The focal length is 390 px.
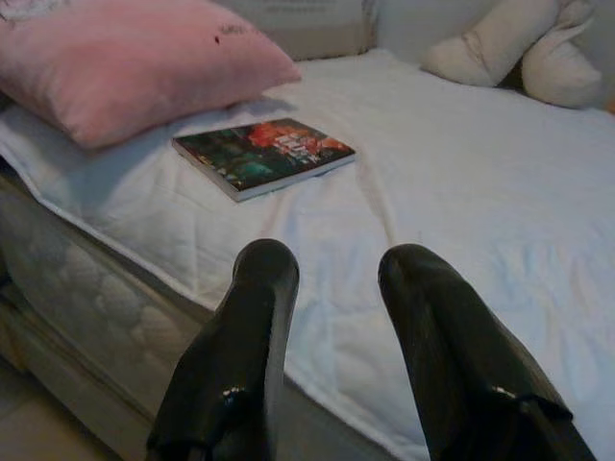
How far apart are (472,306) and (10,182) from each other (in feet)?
1.893

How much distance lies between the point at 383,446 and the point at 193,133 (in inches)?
16.33

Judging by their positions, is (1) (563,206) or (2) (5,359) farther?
(2) (5,359)

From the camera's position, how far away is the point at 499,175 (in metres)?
0.564

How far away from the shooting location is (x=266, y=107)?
642 mm

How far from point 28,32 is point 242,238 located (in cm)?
33.0

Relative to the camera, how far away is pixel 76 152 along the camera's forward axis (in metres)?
0.453

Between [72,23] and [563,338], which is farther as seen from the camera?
[72,23]

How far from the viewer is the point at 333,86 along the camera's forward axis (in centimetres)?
83.4

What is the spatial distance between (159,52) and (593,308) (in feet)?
1.700

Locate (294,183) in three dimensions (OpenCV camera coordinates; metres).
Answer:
(-0.019, -0.055, 0.450)

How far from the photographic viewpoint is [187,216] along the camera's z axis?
1.301 feet

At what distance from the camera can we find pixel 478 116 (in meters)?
0.824

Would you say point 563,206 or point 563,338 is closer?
point 563,338

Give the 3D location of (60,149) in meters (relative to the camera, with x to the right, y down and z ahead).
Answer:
(-0.295, -0.097, 0.455)

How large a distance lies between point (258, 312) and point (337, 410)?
9.73 inches

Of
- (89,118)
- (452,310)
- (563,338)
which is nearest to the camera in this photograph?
(452,310)

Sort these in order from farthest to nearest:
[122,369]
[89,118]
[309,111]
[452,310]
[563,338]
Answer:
[309,111]
[122,369]
[89,118]
[563,338]
[452,310]

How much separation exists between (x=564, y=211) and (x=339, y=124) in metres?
0.345

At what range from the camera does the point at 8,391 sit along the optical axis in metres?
0.821

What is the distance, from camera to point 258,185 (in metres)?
0.426

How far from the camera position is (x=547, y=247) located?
1.366 ft

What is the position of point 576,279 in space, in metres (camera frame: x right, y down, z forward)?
(0.257, 0.046, 0.375)
